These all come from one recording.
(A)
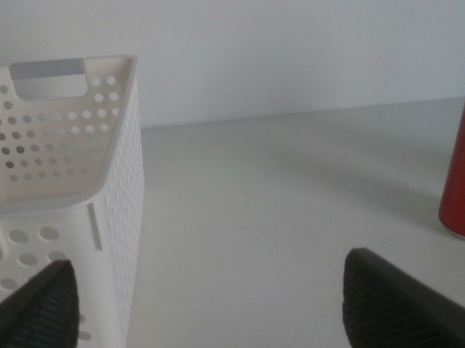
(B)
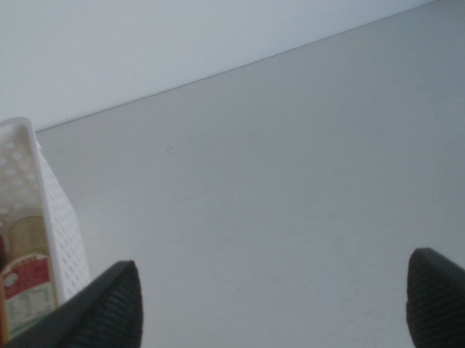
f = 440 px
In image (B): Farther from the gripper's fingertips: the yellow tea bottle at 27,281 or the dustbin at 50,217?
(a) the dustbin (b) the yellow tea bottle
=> b
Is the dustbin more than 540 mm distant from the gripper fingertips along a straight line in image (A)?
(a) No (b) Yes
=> a
